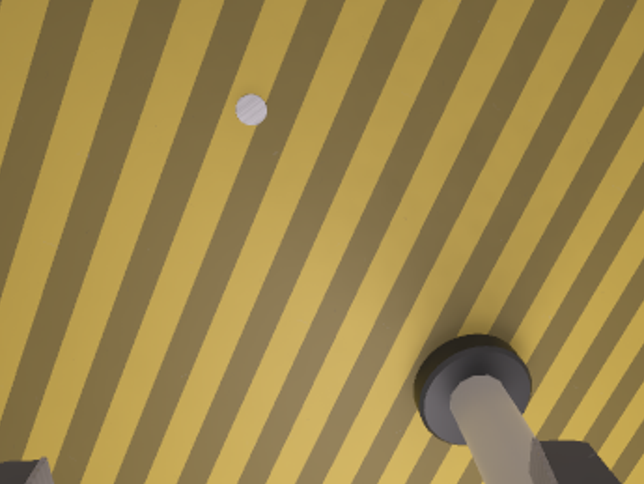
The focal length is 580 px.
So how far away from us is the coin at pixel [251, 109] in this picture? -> approx. 35.9 cm
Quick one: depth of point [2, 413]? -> approx. 42.3 cm
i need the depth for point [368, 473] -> approx. 48.7 cm
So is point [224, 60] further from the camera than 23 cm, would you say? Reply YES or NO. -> YES
